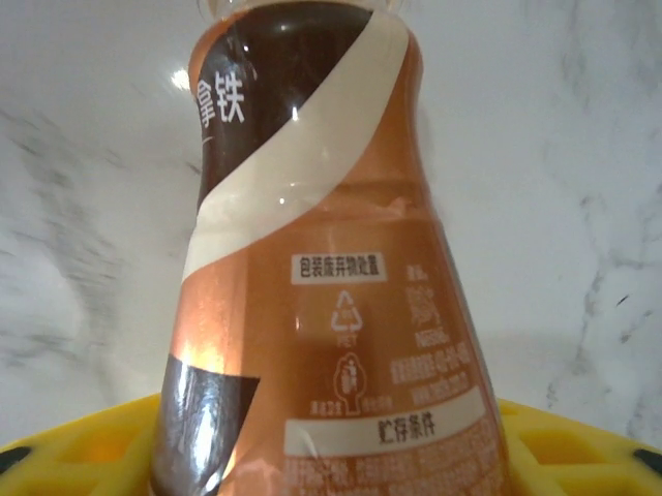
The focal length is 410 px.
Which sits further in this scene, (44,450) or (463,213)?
(463,213)

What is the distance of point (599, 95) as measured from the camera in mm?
117

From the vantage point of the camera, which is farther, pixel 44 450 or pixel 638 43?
pixel 638 43

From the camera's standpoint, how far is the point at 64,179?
0.12 meters

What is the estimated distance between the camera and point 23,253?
11.6cm

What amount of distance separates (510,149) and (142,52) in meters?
0.11

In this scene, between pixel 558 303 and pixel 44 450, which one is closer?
pixel 44 450

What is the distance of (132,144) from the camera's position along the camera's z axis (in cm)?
11.6

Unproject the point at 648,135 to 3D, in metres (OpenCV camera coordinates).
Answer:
(0.093, -0.034, 0.118)

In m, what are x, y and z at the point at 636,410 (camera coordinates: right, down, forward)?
(0.092, 0.048, 0.121)

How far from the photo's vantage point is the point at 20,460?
0.198 ft

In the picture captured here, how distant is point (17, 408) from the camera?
0.12 meters

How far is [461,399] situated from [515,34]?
11.1cm

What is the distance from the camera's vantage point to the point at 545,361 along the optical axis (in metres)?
0.12

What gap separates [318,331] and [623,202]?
11.5 centimetres

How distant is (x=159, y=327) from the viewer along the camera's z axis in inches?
4.62

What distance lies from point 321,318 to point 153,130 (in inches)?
3.69
